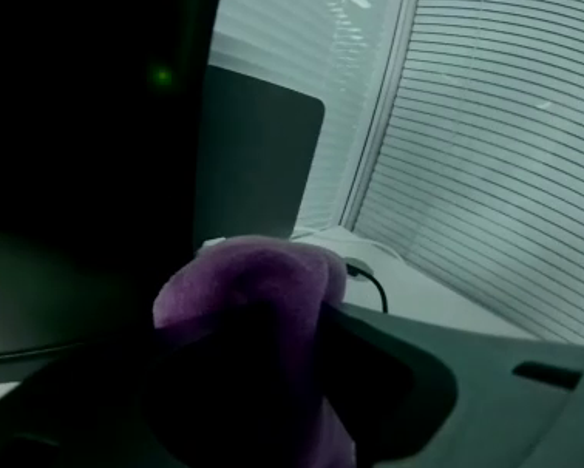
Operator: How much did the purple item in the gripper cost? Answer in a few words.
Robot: Can't tell from the photo.
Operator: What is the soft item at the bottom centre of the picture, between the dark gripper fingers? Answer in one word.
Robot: Cloth
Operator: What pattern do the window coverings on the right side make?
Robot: They make a pattern of thin parallel lines running across.
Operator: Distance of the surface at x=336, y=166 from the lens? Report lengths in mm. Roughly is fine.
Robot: around 471 mm
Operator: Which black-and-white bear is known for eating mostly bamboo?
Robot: The giant panda is known for eating mostly bamboo.
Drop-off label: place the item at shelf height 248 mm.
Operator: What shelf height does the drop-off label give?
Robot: The label gives a shelf height of 248 mm.
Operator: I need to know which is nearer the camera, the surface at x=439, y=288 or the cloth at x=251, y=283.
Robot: the cloth at x=251, y=283
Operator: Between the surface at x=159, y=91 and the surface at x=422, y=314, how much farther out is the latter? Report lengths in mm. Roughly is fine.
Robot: around 276 mm
